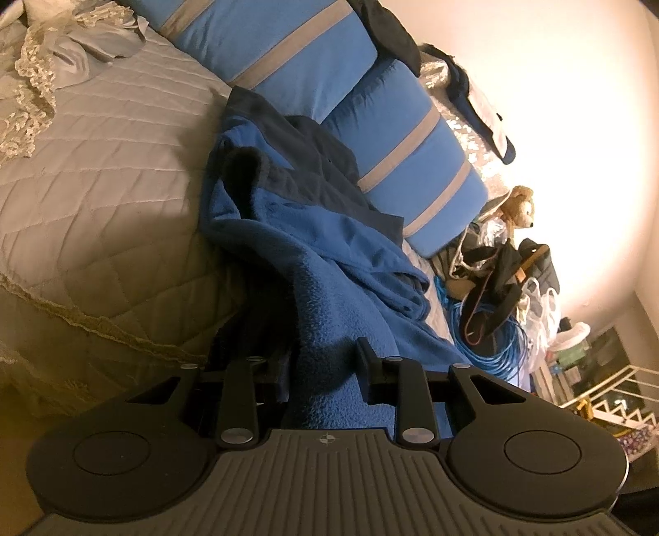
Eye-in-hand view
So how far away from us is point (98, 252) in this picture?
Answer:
18.6 cm.
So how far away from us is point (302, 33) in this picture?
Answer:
44.7 cm.
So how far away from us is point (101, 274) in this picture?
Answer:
18.2 cm.
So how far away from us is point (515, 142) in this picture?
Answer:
100.2 cm.
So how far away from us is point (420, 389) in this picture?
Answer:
7.9 cm.
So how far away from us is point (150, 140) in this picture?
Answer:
27.4 cm.
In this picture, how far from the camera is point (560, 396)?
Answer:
269.5 cm.
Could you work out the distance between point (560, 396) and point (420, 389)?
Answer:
410.7 cm.
